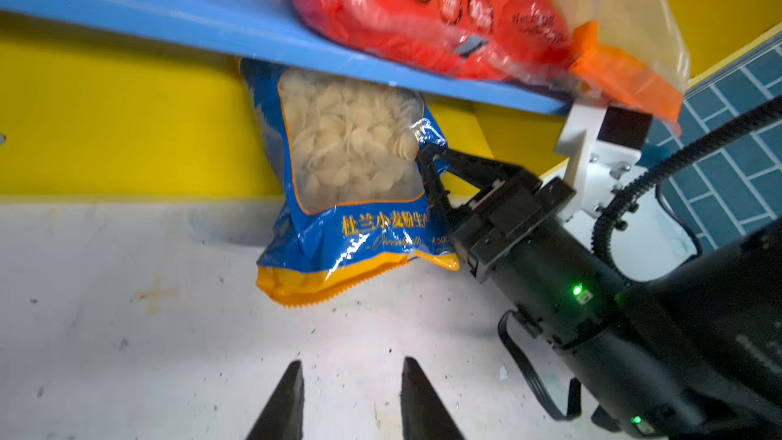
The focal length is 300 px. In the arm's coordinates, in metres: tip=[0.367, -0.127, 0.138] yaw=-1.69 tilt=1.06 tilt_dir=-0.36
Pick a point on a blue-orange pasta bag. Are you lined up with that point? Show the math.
Blue-orange pasta bag: at (347, 150)
Spot straight below the gripper: (269, 384)
Error right in the picture ≈ 0.017 m
Error up in the picture ≈ 0.121 m
Picture right, in the arm's axes = (cos(yaw), sin(yaw)) = (cos(-1.69), sin(-1.69)) = (-0.119, -0.993)
Picture up, in the arm's axes = (-sin(yaw), cos(yaw)) = (0.993, -0.119)
Move = error right × picture right + error up × picture up = 0.017 × (-0.119, -0.993) + 0.121 × (0.993, -0.119) = (0.118, -0.031) m
Target = tip + move = (0.367, -0.127) + (0.118, -0.031) = (0.485, -0.158) m
Length of the move = √(0.118² + (-0.031)²) = 0.122 m
Lined up (within 0.02 m)? 0.122 ≥ 0.02, so no
